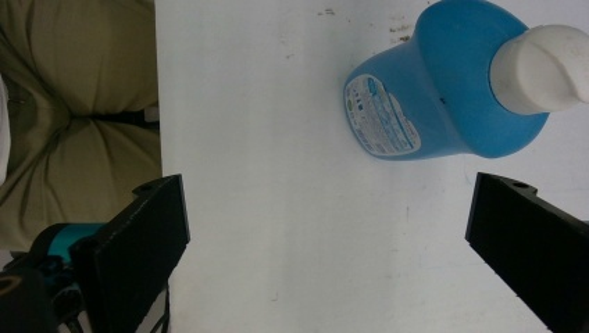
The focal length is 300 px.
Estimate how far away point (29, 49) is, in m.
0.363
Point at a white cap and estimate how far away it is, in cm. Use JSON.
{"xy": [541, 61], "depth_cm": 11.1}
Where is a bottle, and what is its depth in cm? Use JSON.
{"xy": [457, 93], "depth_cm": 13.9}
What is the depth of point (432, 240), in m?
0.308
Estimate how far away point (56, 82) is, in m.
0.382
